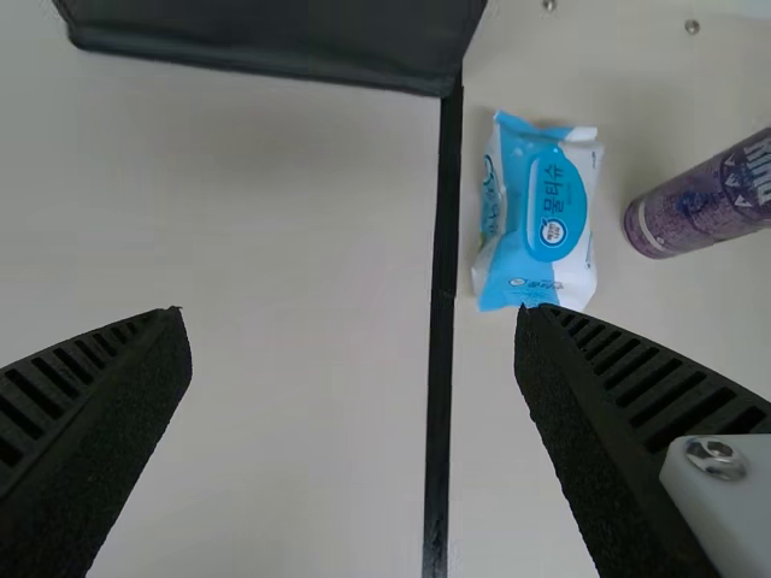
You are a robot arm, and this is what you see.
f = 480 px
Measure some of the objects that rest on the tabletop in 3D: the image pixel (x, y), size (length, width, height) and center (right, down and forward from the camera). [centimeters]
1. blue wet wipes pack: [539, 186], [14.2, 8.4, 5.9], [11.0, -5.6, 35.1] cm

